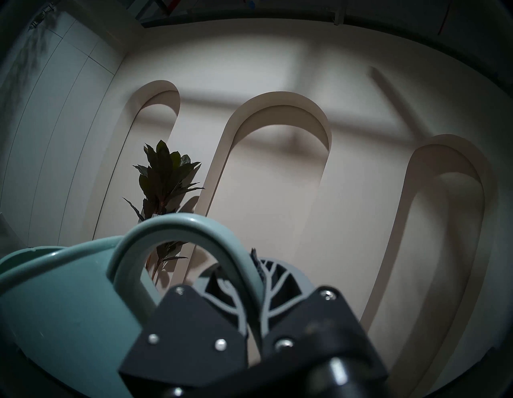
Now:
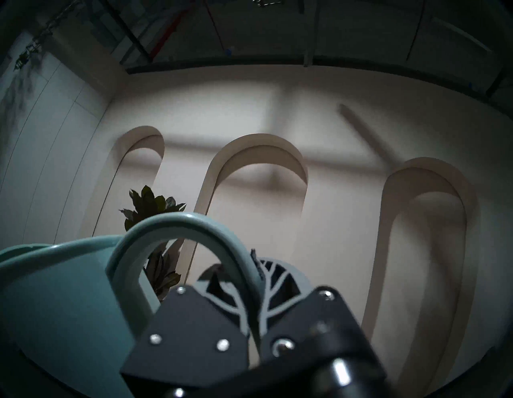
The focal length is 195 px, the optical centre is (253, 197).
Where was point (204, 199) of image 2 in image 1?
[219, 160]
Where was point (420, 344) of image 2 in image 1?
[423, 326]
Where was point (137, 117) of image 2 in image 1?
[152, 71]
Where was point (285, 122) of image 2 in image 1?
[310, 81]
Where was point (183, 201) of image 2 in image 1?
[199, 159]
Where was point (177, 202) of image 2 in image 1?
[192, 161]
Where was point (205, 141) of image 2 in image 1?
[223, 97]
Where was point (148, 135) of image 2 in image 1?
[163, 91]
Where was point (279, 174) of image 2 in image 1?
[300, 137]
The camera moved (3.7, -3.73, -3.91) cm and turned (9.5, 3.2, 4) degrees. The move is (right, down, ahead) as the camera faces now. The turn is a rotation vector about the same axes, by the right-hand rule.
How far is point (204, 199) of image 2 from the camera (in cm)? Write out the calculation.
In image 1: (219, 160)
Lens distortion: small
Corrected for the turn = (219, 160) rotated by (-9.5, -3.2, -4) degrees = (207, 195)
Parallax in y = 195 - 199 = -4 px, too small to triangulate
Depth ≈ 162.7 cm
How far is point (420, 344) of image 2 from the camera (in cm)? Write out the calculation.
In image 1: (423, 326)
Lens distortion: too large to triangulate
Depth ≈ 101.3 cm
